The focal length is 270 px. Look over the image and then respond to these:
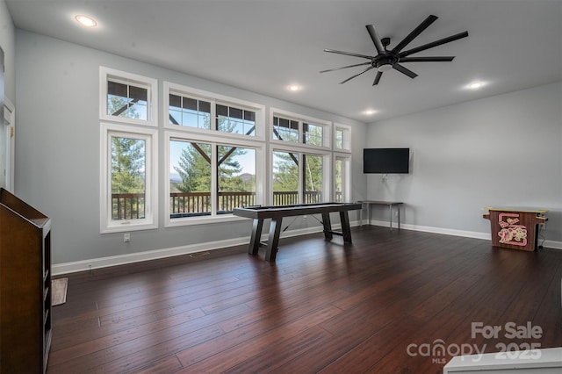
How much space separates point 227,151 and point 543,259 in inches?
216

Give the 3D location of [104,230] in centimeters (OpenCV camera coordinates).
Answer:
(-244, 60, 371)

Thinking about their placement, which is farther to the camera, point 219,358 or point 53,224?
point 53,224

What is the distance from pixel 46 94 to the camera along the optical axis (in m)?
3.35

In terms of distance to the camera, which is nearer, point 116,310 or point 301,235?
point 116,310

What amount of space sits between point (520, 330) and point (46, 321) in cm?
358

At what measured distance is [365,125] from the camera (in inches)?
310

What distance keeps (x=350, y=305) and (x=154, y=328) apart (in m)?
1.74

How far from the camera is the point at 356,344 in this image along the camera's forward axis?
1958 mm

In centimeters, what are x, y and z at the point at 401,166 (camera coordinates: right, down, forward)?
(302, -52, 670)

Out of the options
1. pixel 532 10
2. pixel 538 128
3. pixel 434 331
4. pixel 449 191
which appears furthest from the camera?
pixel 449 191

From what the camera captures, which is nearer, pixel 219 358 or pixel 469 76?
pixel 219 358

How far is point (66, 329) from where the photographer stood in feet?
7.03

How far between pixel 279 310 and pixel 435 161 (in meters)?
5.68

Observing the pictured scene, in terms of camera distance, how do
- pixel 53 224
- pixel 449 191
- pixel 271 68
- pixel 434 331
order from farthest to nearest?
pixel 449 191 → pixel 271 68 → pixel 53 224 → pixel 434 331

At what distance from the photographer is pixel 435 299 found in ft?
8.89

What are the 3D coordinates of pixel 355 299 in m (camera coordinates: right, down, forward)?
(0.75, 1.14, 2.70)

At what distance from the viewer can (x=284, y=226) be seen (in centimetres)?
585

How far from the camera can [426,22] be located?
2529mm

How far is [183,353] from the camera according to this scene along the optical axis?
6.06 feet

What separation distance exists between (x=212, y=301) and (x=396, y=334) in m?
1.68

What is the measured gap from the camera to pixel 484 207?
5594 millimetres

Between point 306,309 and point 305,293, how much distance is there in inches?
14.1
